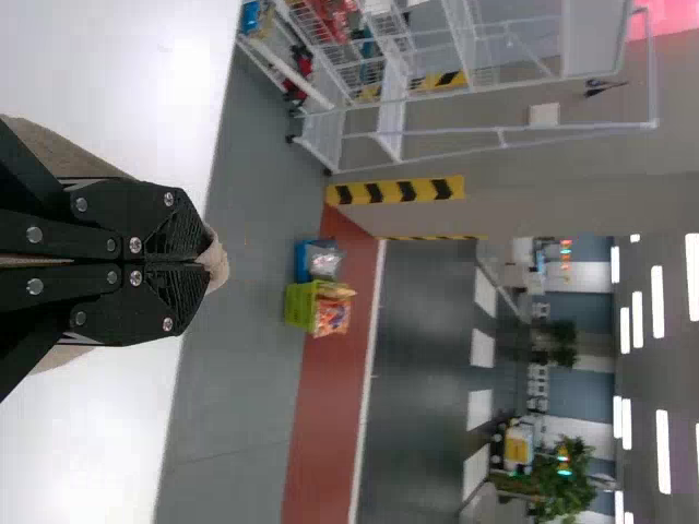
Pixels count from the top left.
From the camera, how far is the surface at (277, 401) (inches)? about 82.8 in
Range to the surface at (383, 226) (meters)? about 2.840 m
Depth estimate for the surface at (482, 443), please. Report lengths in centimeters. about 697.8 cm
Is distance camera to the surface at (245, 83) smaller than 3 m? yep
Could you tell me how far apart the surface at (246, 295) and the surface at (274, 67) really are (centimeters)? about 103.6 cm
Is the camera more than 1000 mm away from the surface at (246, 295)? yep
